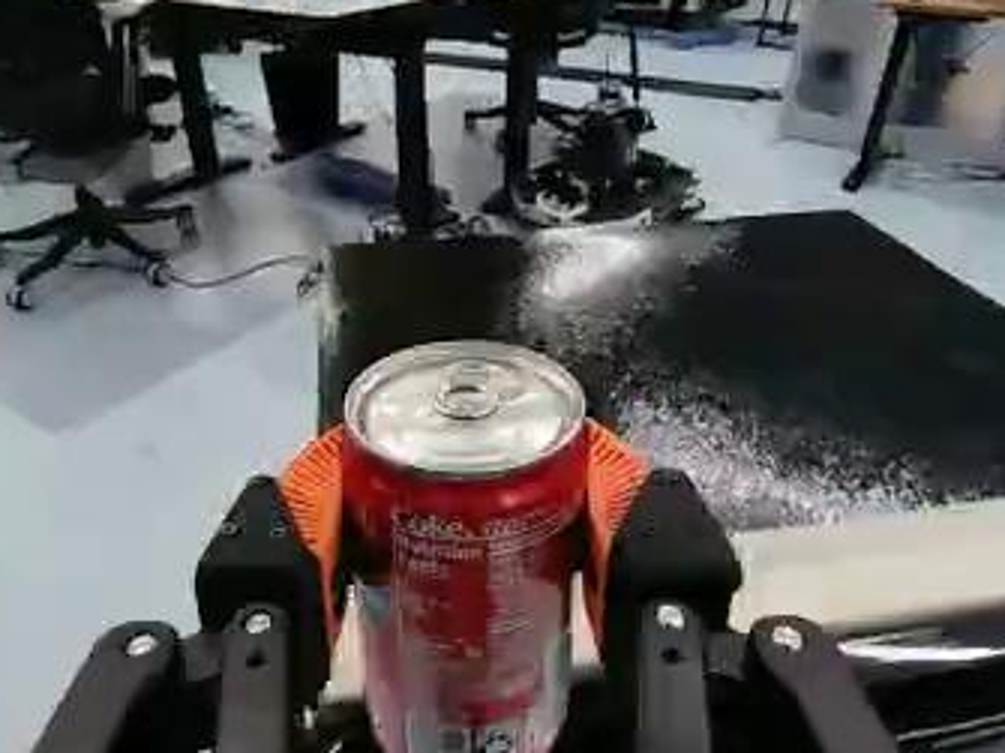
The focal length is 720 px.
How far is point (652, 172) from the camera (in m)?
2.561
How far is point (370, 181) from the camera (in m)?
2.963
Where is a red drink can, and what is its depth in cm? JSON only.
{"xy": [460, 430], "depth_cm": 15.0}
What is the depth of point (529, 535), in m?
0.144
